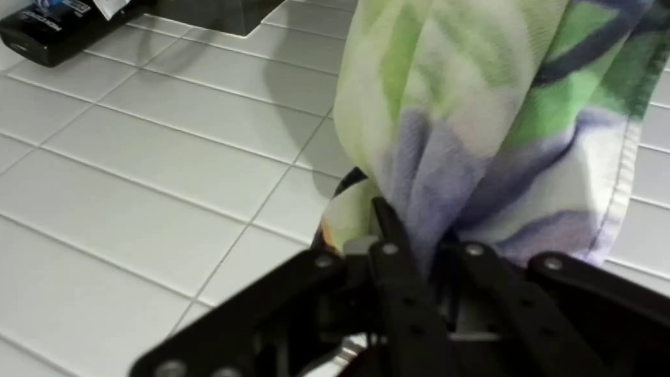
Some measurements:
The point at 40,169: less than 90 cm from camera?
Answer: Yes
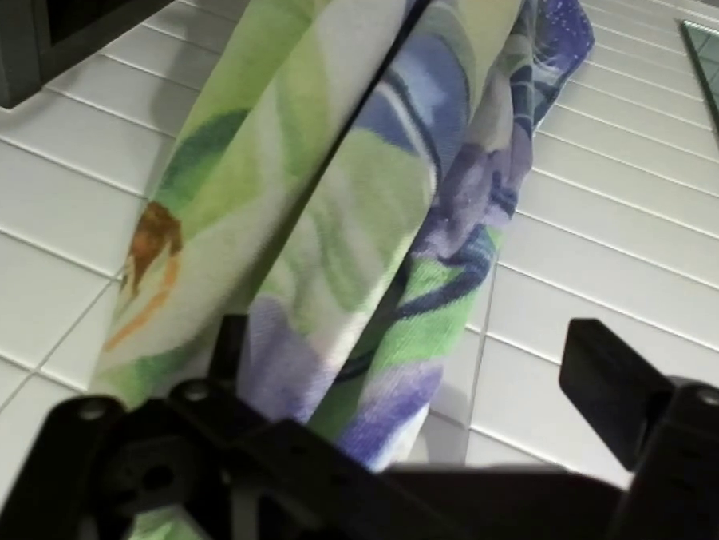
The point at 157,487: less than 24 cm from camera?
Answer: Yes
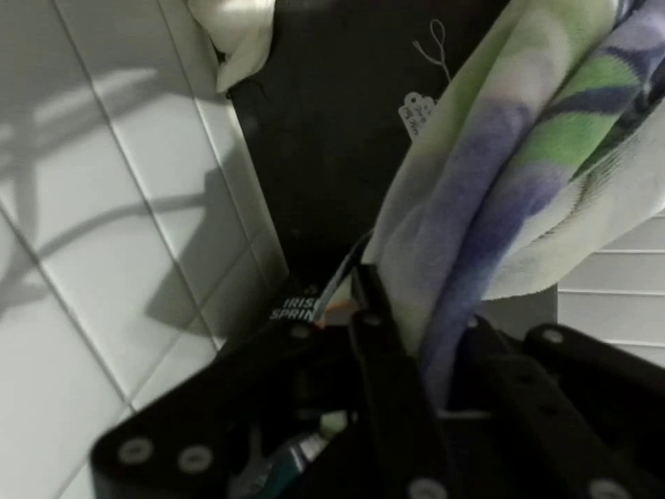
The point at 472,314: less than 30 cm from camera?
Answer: Yes
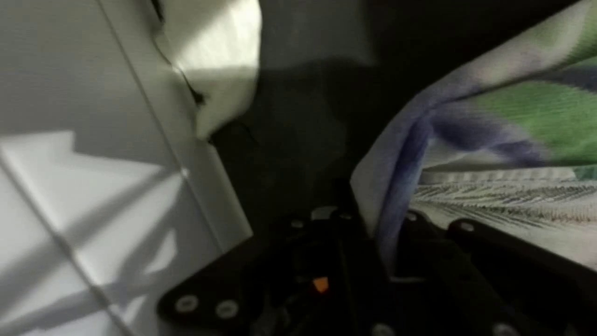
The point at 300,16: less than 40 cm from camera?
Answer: Yes
